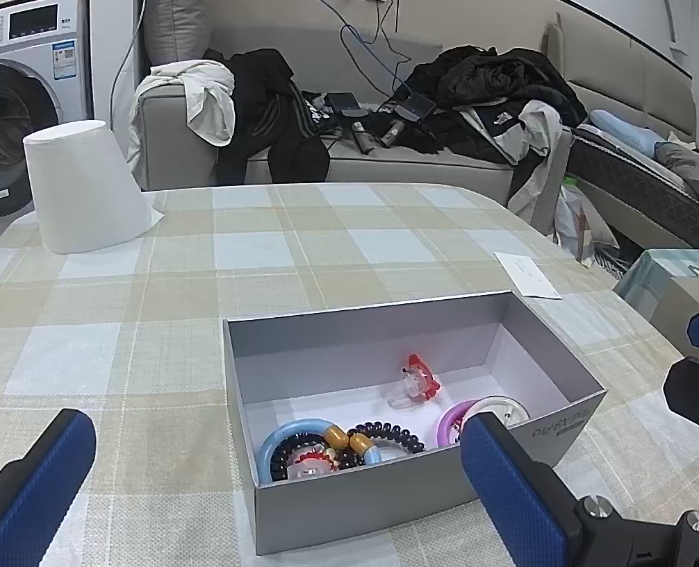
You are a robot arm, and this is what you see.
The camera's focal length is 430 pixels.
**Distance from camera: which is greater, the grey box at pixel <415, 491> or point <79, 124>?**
Point <79, 124>

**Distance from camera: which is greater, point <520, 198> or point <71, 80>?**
Point <520, 198>

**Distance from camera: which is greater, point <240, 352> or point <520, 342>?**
Point <520, 342>

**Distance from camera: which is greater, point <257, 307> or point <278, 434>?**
Point <257, 307>

